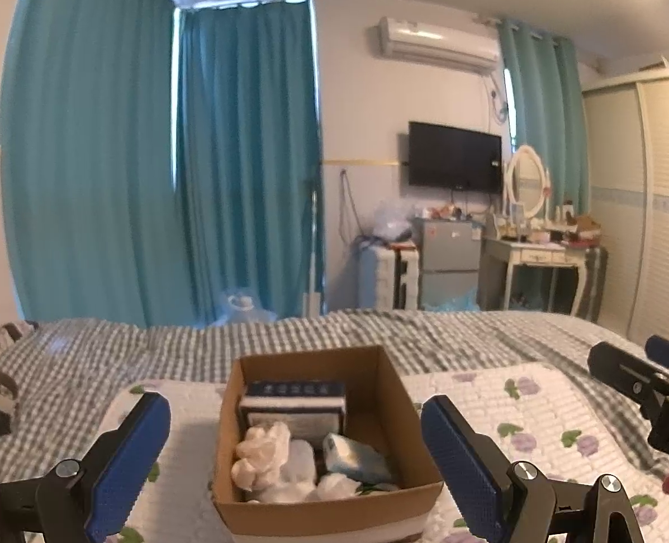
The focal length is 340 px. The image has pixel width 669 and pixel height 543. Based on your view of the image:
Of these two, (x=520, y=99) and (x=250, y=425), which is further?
(x=520, y=99)

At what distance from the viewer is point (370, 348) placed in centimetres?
41.9

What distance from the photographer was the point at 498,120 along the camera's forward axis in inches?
86.07

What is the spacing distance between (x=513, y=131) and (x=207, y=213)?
2282 mm

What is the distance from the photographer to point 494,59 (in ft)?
6.44

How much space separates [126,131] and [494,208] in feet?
7.64

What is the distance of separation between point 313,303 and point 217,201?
932 mm

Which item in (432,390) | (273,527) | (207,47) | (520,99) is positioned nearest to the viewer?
(273,527)

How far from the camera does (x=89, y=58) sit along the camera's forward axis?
0.88 meters

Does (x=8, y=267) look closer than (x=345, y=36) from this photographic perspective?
Yes

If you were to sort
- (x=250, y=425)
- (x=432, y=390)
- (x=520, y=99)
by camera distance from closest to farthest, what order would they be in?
(x=250, y=425) < (x=432, y=390) < (x=520, y=99)

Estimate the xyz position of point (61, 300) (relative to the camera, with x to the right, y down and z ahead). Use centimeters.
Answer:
(-86.6, 7.2, 84.9)

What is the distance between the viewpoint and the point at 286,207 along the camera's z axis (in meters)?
2.24

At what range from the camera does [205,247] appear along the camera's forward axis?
217.7 cm

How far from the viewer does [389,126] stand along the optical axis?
2139mm

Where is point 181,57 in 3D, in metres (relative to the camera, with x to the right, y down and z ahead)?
(-0.972, -1.493, 1.851)

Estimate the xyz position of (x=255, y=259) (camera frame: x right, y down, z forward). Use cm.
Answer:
(-52.7, -8.4, 226.4)

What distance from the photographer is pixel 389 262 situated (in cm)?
188.7

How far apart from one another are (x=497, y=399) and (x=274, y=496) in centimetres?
36.3

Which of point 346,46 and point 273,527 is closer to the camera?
point 273,527

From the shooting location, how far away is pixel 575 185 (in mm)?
2262

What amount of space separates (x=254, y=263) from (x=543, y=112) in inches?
98.31

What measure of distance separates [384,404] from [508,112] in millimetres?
2600
